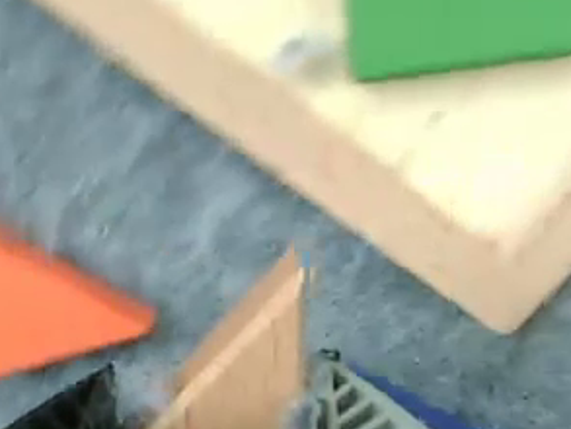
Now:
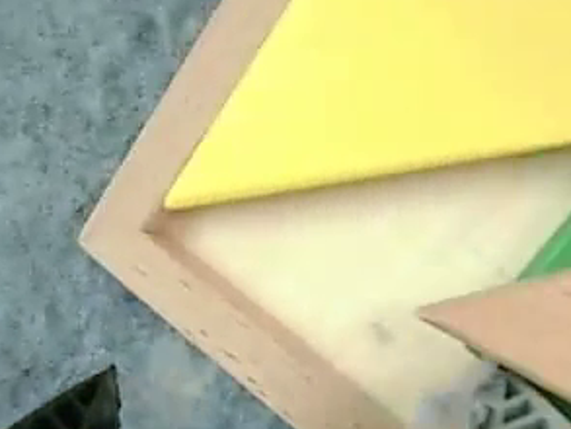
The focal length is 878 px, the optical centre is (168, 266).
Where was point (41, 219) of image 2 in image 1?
out of view
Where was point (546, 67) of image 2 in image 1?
out of view
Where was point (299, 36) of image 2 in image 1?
out of view
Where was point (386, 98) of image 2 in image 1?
out of view
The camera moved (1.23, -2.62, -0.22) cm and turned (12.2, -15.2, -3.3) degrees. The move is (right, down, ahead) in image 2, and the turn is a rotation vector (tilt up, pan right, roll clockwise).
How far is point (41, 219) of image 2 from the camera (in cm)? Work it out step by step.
In image 1: out of view, so can't triangulate
Estimated depth ≈ 16.4 cm
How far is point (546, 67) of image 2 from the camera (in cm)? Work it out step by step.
In image 1: out of view, so can't triangulate
Estimated depth ≈ 11.6 cm
